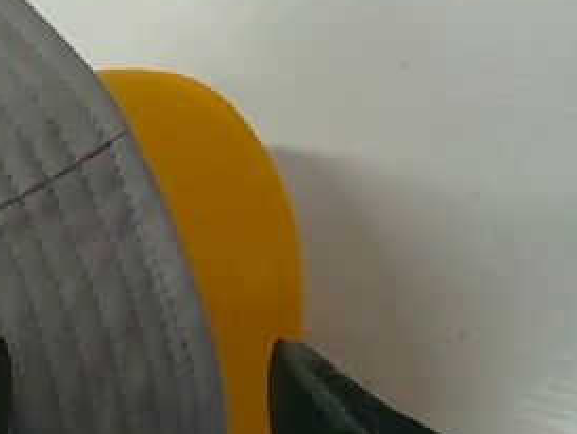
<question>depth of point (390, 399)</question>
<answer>31.7cm.</answer>
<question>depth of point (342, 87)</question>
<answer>36.9cm.</answer>
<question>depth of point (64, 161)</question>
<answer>15.8cm.</answer>
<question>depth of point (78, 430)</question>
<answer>15.5cm.</answer>
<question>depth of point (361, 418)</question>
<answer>10.2cm.</answer>
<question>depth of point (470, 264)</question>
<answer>32.0cm.</answer>
